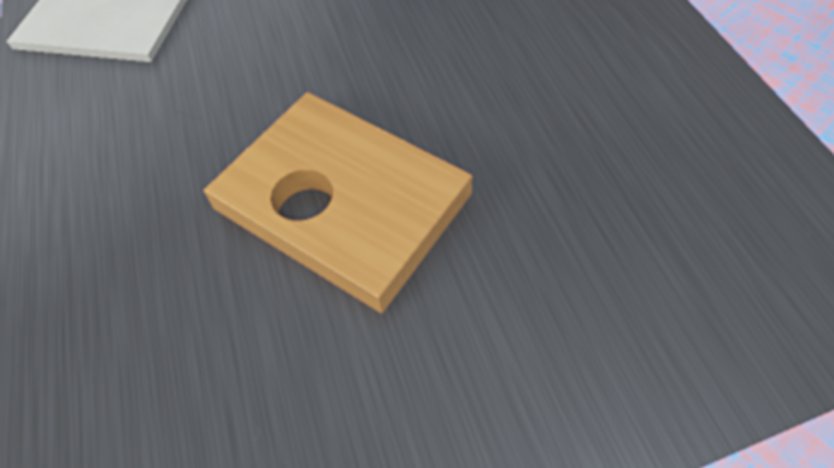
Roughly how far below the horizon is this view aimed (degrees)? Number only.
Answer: 59
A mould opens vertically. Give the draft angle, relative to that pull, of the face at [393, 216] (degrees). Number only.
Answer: 90
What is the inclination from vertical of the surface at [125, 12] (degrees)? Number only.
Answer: 90
